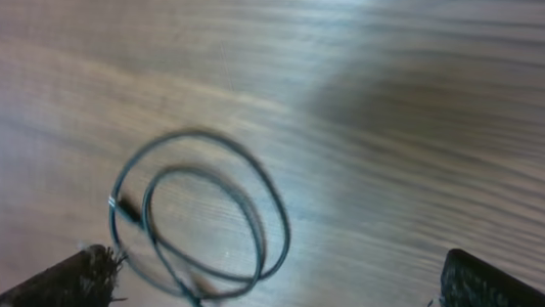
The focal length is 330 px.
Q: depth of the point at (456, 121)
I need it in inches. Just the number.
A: 7.3
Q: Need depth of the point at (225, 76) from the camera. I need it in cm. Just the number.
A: 22.4
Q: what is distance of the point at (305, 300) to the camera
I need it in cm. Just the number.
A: 27.8
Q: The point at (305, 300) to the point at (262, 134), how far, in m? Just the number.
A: 0.147
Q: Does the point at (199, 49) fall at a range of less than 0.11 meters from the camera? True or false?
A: false
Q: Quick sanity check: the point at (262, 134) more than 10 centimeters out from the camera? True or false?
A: true
